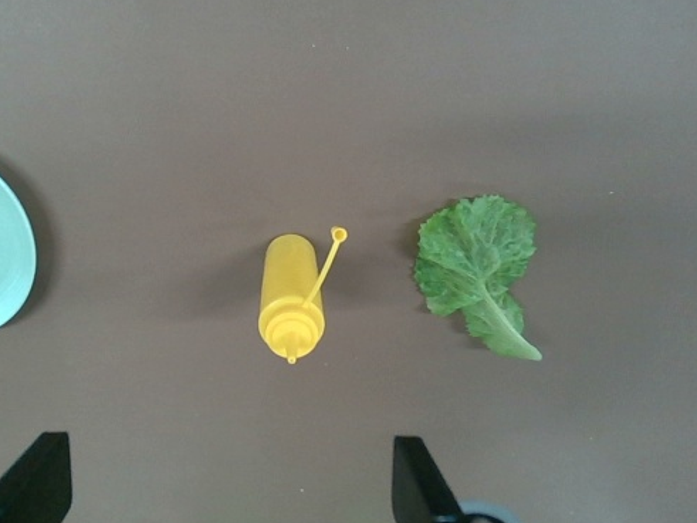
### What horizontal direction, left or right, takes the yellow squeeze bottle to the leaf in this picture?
Right.

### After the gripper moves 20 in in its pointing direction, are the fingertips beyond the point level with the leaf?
Yes.

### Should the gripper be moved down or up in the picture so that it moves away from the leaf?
Down.

